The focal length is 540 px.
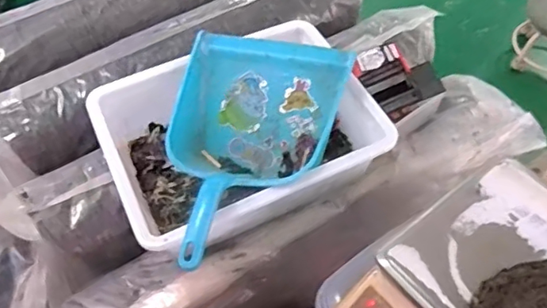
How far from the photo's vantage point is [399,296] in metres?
0.592

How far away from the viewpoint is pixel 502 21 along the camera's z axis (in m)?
2.095

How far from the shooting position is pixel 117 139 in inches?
30.41

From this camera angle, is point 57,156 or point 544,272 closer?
point 544,272

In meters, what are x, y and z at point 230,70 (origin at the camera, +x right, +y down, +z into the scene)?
(-0.061, -0.118, 0.761)

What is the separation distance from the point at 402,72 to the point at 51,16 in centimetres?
63.3

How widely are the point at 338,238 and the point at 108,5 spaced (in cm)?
61.0

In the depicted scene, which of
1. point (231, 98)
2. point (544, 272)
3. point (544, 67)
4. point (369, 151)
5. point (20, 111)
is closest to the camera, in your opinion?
point (544, 272)

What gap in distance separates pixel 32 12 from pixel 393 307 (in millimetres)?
820

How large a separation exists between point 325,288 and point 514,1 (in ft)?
6.071

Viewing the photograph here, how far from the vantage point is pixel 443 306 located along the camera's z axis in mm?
558

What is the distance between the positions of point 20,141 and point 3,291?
25.3 centimetres

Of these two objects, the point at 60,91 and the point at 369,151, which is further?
the point at 60,91

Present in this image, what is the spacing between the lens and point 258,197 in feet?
2.121

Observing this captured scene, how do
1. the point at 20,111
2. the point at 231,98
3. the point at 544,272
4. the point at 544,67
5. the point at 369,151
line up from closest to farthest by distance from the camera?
the point at 544,272 → the point at 369,151 → the point at 231,98 → the point at 20,111 → the point at 544,67

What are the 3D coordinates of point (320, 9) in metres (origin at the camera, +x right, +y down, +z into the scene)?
(0.090, -0.276, 1.033)

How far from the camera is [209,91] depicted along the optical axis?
30.13 inches

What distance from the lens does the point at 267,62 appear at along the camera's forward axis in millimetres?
753

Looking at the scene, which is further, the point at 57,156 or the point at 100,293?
the point at 57,156

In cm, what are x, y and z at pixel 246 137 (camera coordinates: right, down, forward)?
(-3.8, -2.3, 76.0)

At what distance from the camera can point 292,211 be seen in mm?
757

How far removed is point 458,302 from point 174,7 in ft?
2.452

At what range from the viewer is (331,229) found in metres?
0.764
